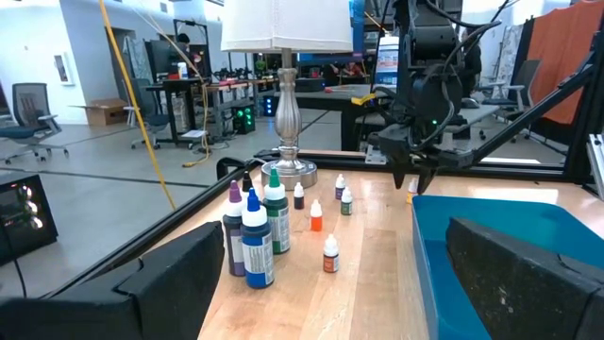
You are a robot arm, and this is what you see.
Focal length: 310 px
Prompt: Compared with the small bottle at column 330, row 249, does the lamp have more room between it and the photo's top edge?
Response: no

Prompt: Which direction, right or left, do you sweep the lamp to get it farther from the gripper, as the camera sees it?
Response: left

